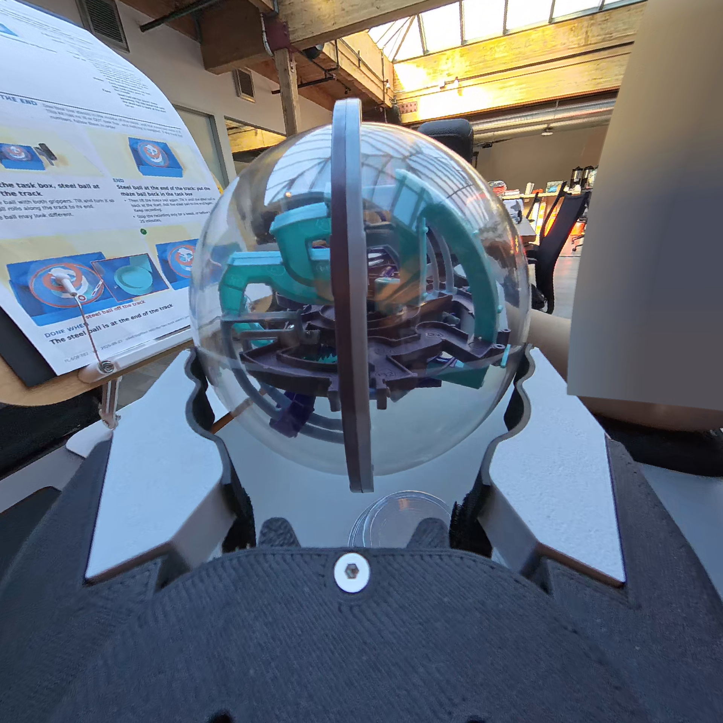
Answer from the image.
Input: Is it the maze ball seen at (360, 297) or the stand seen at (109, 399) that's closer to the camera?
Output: maze ball
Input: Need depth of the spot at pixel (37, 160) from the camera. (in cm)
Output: 28.1
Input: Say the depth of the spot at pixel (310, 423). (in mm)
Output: 104
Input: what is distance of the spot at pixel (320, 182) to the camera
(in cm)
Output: 10.0
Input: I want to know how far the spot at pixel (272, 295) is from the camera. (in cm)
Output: 10.0
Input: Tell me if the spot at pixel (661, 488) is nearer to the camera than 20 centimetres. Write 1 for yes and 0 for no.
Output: 0
